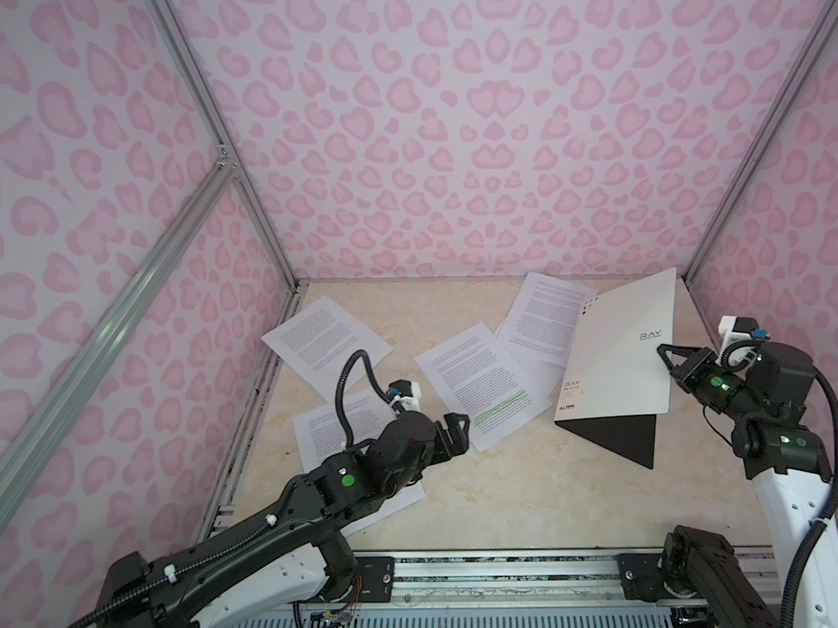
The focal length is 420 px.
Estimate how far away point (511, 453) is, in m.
0.900
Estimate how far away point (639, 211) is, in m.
1.099
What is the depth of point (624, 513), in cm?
82.3
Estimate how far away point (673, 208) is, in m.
1.095
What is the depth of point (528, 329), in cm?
111.6
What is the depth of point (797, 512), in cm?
45.1
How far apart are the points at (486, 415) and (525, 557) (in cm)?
29.3
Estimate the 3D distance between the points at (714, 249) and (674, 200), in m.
0.202
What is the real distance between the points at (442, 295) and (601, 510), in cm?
67.4
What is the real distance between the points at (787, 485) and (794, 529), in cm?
4.5
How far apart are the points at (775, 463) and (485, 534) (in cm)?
51.9
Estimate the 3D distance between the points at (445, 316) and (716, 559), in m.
0.776
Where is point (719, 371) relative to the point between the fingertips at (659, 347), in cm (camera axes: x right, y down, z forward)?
4.1, 2.8, -10.7
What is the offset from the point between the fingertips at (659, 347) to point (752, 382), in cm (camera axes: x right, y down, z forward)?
4.7, 3.5, -17.1
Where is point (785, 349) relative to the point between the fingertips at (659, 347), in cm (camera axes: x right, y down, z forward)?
8.4, -1.0, -18.1
